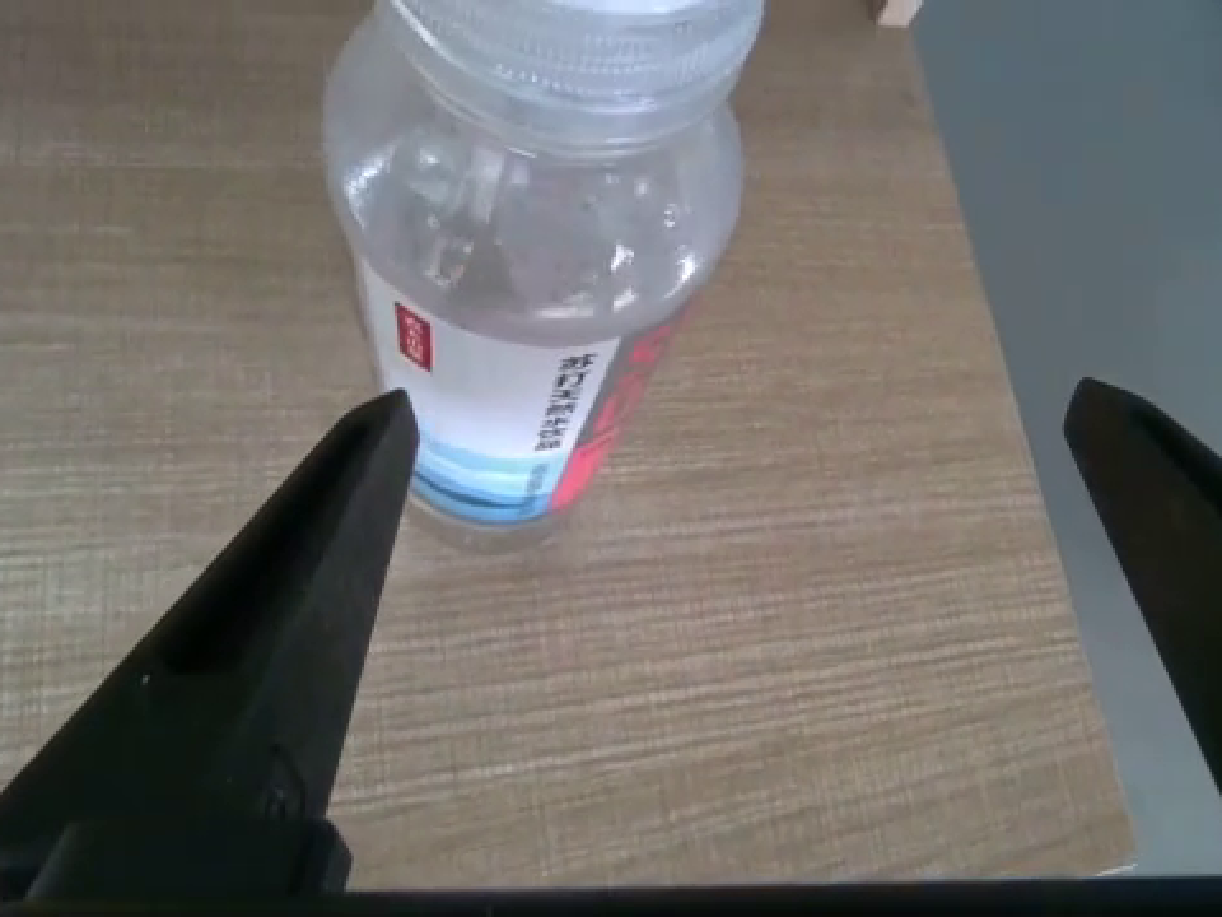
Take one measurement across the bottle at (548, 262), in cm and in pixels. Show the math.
Physical size ≈ 4.7 cm
Edges: (355, 262), (716, 262)
Size in the image = 716 − 355 = 361 px
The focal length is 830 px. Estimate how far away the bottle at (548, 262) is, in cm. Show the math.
Depth = focal length × physical size / size in the image = 830 × 4.7 / 361 = 10.8 cm
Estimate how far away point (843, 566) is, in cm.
27.1
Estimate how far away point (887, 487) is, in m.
0.284
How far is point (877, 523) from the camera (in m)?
0.279
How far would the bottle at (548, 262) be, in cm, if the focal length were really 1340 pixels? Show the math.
Depth = focal length × physical size / size in the image = 1340 × 4.7 / 361 = 17.4 cm
